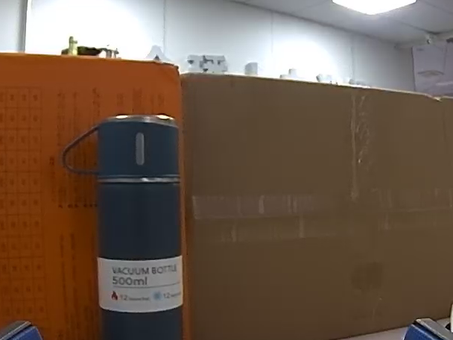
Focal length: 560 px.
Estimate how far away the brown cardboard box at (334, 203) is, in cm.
60.0
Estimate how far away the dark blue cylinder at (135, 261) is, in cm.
41.2
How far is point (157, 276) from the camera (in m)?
0.397
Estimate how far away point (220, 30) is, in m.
4.697
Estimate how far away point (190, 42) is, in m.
4.513
